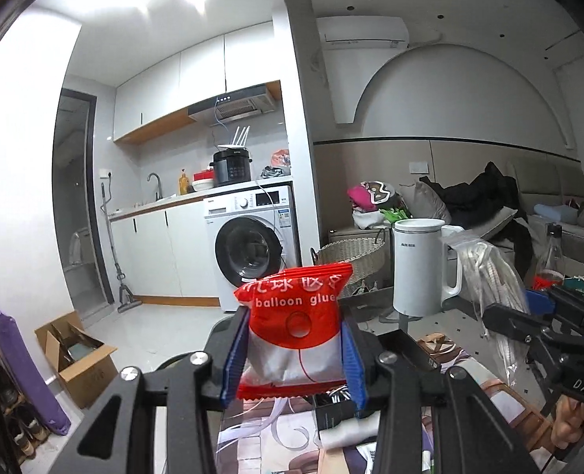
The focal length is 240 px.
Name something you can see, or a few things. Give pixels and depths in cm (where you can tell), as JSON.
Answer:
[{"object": "printed cloth", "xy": [280, 452], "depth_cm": 21.2}, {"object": "wicker basket", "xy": [351, 259]}, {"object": "white electric kettle", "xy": [422, 267], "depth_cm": 48.9}, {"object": "cardboard box", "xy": [80, 354]}, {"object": "black box", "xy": [335, 417], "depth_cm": 22.3}]

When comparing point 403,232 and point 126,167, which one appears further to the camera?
point 126,167

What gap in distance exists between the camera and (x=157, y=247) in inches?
70.25

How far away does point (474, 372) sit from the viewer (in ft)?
0.875

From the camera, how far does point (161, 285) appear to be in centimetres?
184.4

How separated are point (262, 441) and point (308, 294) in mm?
278

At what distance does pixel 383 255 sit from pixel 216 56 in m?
2.053

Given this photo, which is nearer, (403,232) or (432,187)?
(403,232)

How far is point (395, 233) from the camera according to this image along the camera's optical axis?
0.551 metres

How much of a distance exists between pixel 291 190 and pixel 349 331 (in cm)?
145.9

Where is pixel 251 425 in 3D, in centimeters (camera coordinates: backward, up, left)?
(-26.2, -26.6, 5.9)

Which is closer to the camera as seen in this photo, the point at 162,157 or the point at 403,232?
the point at 403,232

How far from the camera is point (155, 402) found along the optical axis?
0.060 meters

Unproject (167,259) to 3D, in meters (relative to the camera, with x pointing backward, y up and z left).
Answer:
(-1.785, -0.173, 1.017)

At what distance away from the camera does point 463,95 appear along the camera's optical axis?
1.603m

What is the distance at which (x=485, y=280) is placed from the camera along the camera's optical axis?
12.2 centimetres

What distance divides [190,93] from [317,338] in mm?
2193

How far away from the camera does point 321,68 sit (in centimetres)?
178.2
